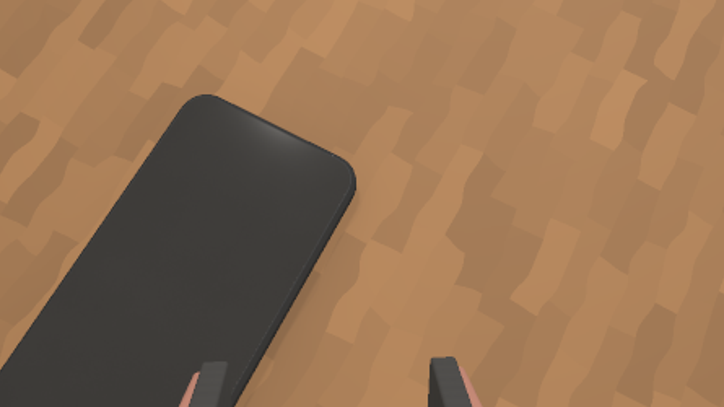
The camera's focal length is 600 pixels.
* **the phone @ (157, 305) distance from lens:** 19.7 cm.
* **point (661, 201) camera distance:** 21.5 cm.
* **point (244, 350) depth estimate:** 19.2 cm.
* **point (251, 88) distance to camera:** 23.0 cm.
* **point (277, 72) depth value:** 23.2 cm.
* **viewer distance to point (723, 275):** 20.6 cm.
